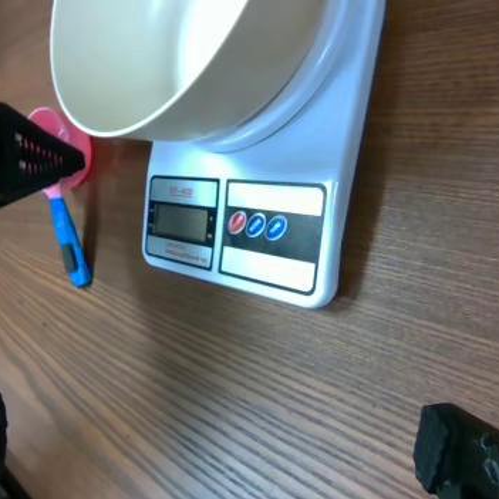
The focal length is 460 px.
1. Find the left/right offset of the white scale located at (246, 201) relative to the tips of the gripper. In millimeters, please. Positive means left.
-15
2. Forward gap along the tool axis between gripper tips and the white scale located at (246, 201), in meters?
0.176
